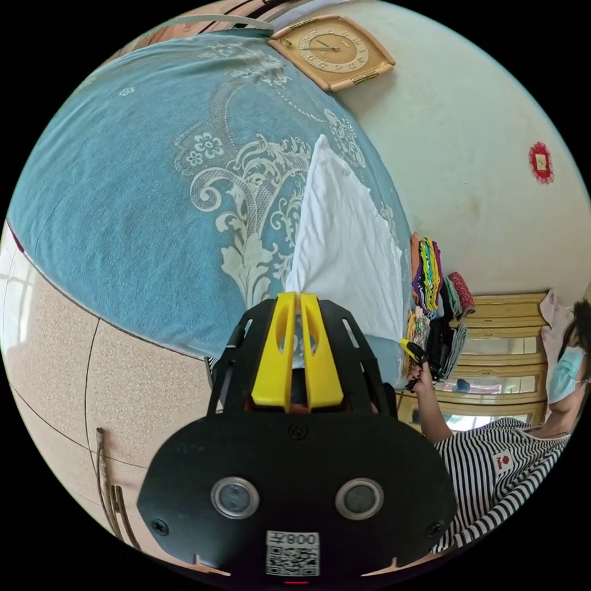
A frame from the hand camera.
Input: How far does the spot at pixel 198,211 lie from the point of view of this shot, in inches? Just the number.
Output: 7.0
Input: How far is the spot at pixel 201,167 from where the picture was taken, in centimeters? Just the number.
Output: 17.4
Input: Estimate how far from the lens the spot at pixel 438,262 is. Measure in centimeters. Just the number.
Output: 112.0
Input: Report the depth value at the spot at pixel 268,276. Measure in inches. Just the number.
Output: 10.0
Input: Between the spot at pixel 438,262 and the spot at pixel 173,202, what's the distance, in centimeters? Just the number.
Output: 164.4
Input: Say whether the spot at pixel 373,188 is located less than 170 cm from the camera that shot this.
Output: Yep.
